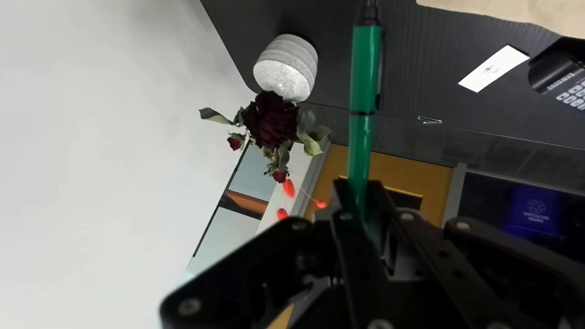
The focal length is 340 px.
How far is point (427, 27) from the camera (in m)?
0.331
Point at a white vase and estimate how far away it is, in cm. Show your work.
Location: (285, 67)
Opposite edges: (261, 53), (315, 79)
Size in pixels = sqrt((315 - 261)^2 + (79 - 53)^2) = 60 px
Physical size: about 6.9 cm
Depth = focal length * physical size / size in pixels = 340 * 6.9 / 60 = 39.1 cm
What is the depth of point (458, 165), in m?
2.101
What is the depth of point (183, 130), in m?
0.597
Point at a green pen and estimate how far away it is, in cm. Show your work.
Location: (368, 26)
Opposite edges: (349, 109), (374, 111)
Size in pixels = sqrt((374 - 349)^2 + (111 - 109)^2) = 25 px
Physical size: about 1.1 cm
Depth = focal length * physical size / size in pixels = 340 * 1.1 / 25 = 15.0 cm
